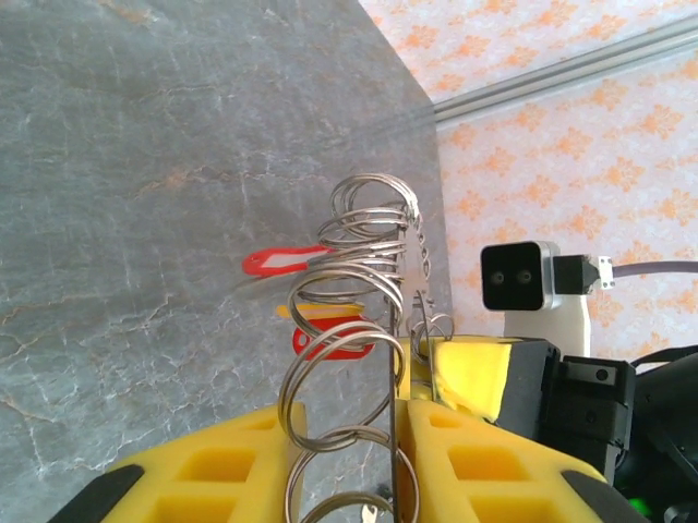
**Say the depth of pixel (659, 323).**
Depth: 63.9cm.

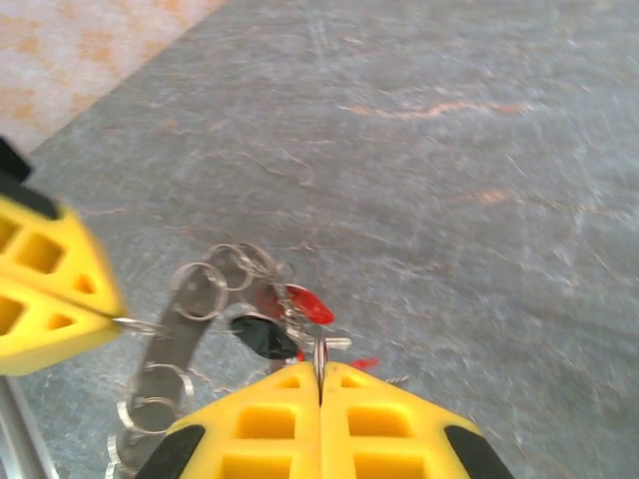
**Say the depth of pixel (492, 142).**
Depth: 33.1cm.

